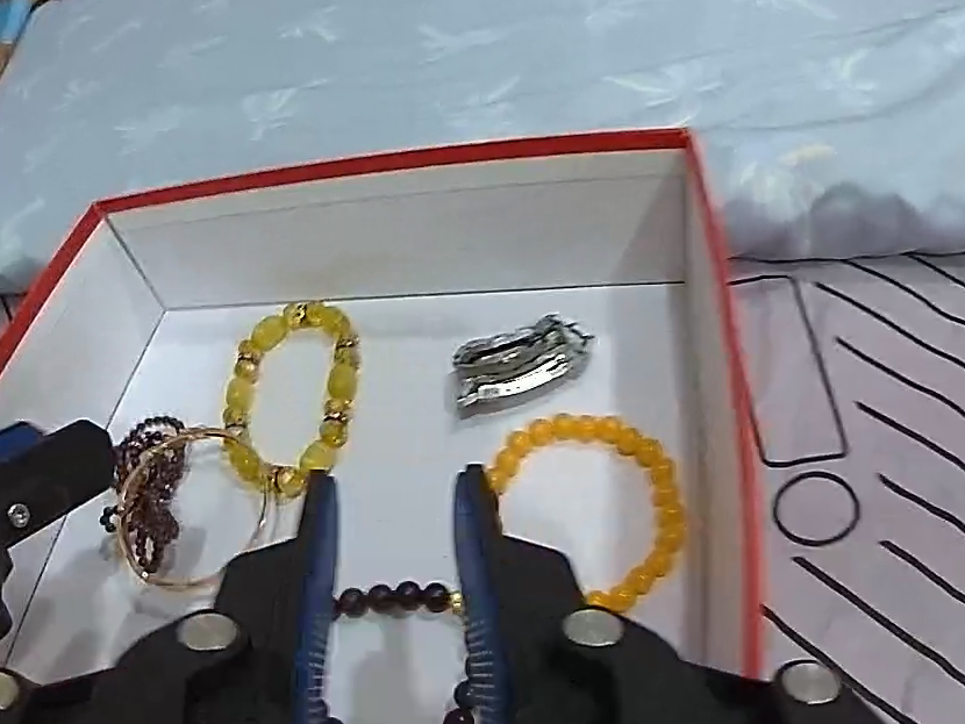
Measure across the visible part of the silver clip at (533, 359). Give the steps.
Real size ≈ 4.6 cm
Opposite edges: (457, 385), (590, 340)
Apparent size = √((590 - 457)² + (385 - 340)²) = 140 px
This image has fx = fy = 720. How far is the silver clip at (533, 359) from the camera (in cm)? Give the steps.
Distance from the camera = focal length · real size / apparent size = 720 · 4.6 / 140 = 23.7 cm
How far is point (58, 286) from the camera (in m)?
0.26
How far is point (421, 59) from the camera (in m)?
0.34
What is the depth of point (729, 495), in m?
0.14
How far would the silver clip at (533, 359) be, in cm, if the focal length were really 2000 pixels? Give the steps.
Distance from the camera = focal length · real size / apparent size = 2000 · 4.6 / 140 = 65.7 cm
